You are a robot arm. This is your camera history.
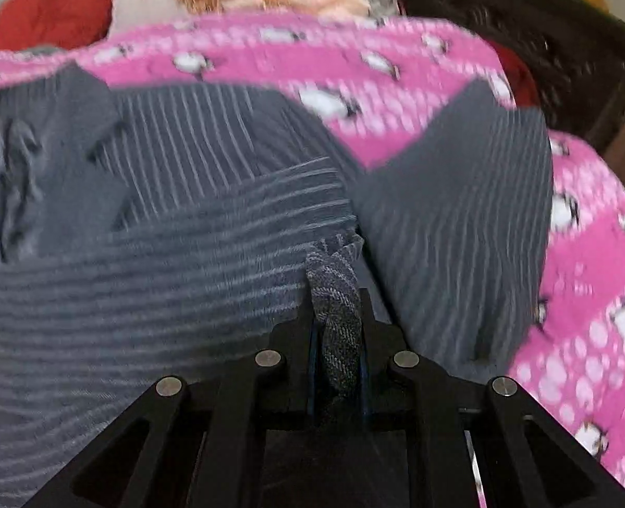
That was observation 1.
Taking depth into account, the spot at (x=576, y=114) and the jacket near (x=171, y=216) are 31 inches apart.
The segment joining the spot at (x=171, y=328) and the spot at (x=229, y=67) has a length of 9 inches.
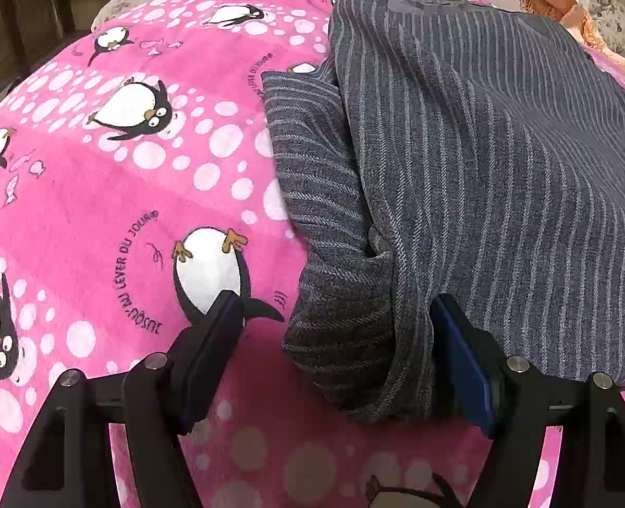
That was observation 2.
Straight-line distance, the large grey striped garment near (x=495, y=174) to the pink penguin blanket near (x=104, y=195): 7 inches.
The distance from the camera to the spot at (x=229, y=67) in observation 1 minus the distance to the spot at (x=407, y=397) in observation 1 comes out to 7 inches.
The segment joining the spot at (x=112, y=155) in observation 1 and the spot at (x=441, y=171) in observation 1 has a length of 9 inches.
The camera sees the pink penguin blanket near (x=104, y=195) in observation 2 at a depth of 5 inches.
